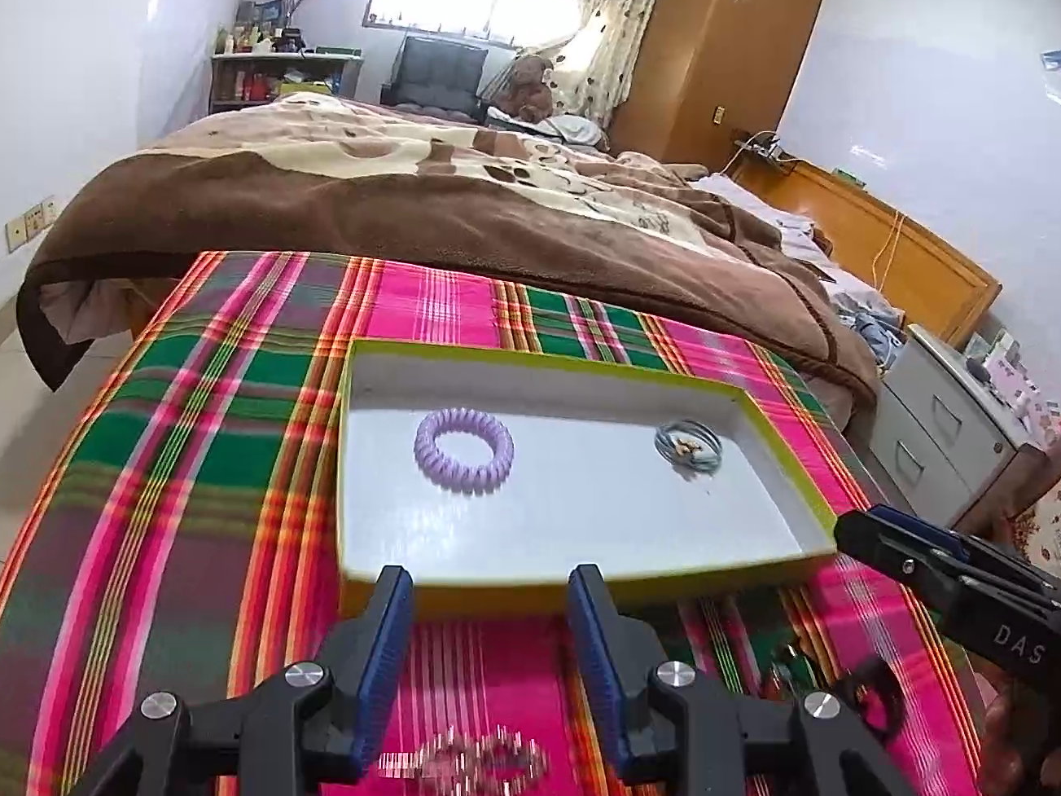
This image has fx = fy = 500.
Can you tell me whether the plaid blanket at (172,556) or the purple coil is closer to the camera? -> plaid blanket
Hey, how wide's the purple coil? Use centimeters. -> 5.1
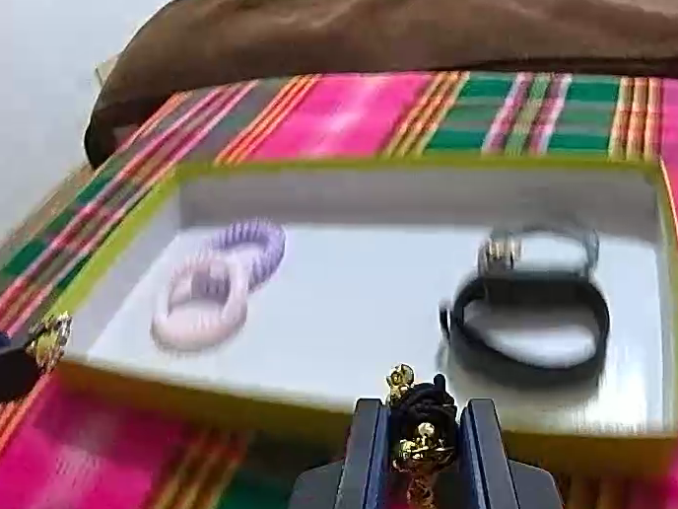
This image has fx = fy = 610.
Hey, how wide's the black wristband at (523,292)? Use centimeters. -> 6.7
